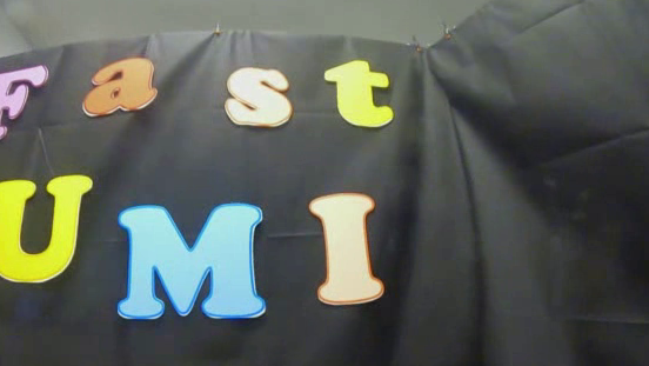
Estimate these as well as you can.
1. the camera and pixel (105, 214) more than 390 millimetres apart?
Yes.
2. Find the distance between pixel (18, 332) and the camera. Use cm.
66.0 centimetres from the camera.
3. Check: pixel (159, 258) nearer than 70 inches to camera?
Yes.
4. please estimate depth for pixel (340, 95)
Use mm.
Roughly 1164 millimetres.
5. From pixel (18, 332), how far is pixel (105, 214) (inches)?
17.3 inches or so.
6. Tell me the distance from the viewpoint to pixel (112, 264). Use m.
Pixel (112, 264) sits about 0.802 metres away.
